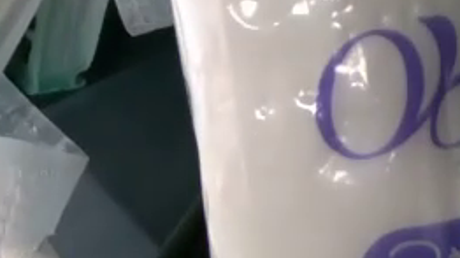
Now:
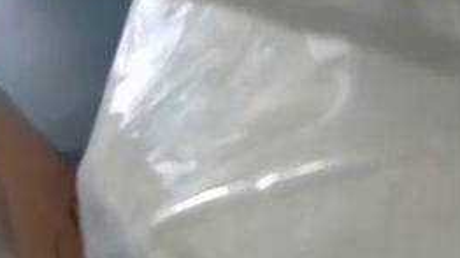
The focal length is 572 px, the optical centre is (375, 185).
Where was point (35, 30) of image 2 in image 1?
[57, 239]
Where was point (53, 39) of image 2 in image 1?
[72, 243]
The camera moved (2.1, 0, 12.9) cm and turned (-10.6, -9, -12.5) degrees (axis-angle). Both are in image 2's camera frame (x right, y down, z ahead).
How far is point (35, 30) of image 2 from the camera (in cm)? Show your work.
Match in image 1: (57, 239)
Lens distortion: too large to triangulate
Depth: about 28.8 cm
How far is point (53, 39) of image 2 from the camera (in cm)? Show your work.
Match in image 1: (72, 243)
Lens distortion: too large to triangulate
Depth: about 28.5 cm
